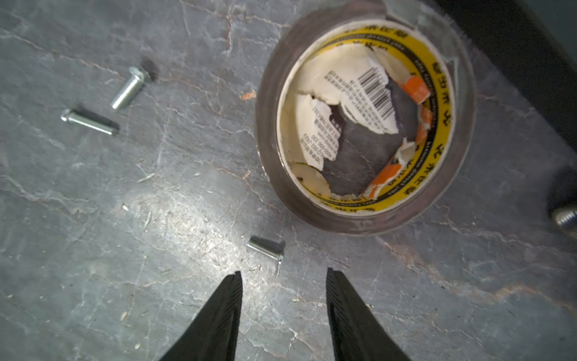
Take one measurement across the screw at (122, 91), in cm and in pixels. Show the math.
Actual size ≈ 2.3 cm
Edges: (110, 104), (143, 70)
Size in the image = √((143 − 110)² + (104 − 70)²) = 47 px
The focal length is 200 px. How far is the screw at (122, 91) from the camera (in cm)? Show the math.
Distance from the camera = focal length × actual size / size in the image = 200 × 2.3 / 47 = 9.8 cm
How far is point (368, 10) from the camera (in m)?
0.083
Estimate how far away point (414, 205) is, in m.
0.098
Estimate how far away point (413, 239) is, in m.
0.124
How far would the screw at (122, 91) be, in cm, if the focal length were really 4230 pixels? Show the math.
Distance from the camera = focal length × actual size / size in the image = 4230 × 2.3 / 47 = 207.0 cm
